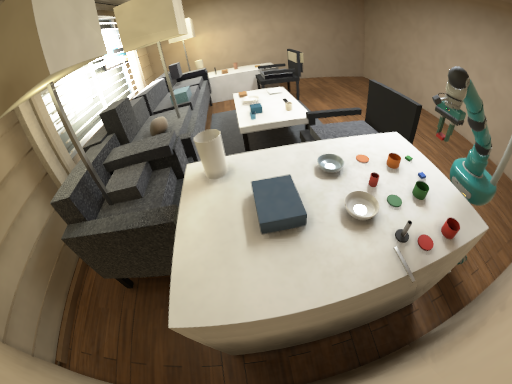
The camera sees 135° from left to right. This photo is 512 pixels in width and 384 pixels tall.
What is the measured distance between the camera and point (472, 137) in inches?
95.44

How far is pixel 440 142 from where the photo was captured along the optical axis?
100.25 inches

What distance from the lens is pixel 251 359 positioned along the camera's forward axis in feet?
3.51

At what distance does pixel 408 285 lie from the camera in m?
0.64

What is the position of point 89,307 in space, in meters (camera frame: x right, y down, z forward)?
(-1.491, 1.034, 1.340)

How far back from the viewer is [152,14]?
3.968 ft

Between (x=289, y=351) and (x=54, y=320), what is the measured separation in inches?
81.57

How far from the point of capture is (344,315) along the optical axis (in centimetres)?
69.2

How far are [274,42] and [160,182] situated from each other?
524.7cm

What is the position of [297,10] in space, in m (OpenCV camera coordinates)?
(1.069, -4.673, 4.136)

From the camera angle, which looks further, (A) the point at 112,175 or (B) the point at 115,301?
(B) the point at 115,301

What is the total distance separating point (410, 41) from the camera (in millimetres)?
3129

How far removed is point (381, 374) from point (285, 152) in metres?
1.05

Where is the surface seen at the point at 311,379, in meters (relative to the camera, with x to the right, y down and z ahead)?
(0.332, 1.121, 0.924)

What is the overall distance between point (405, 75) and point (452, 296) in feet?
16.15

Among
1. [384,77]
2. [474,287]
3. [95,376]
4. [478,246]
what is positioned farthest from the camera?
[384,77]

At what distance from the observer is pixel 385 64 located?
14.163ft

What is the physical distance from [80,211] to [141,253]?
0.46 meters

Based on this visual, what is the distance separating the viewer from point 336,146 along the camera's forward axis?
1.08 meters

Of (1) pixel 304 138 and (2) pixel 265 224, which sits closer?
(2) pixel 265 224

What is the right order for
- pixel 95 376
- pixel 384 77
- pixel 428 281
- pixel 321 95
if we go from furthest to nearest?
pixel 384 77, pixel 321 95, pixel 95 376, pixel 428 281

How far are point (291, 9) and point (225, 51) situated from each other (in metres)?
2.09

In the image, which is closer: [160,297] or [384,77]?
[160,297]
